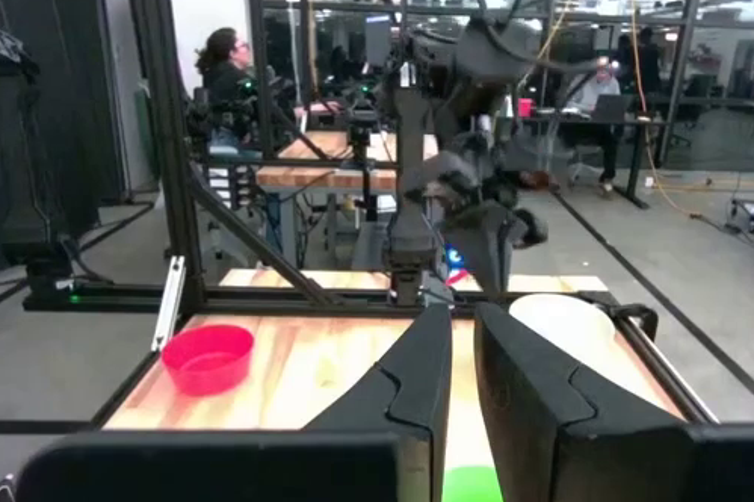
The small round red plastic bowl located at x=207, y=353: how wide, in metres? 0.121
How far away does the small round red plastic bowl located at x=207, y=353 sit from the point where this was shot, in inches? 28.3
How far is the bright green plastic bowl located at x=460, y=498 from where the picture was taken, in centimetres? 50.7
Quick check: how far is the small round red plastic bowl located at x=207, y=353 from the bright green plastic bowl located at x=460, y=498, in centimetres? 42.7
